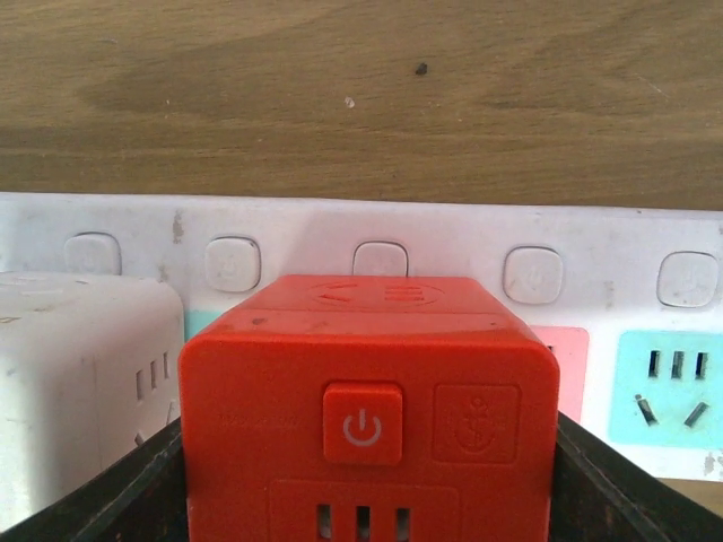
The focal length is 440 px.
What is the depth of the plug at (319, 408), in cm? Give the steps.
Actual size ≈ 5.8 cm
Opposite edges: (181, 408), (556, 408)
Apparent size = 556 − 181 = 375 px
Depth = focal length × actual size ÷ apparent size = 440 × 5.8 ÷ 375 = 6.8 cm
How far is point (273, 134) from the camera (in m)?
0.148
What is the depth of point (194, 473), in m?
0.070
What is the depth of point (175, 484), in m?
0.067
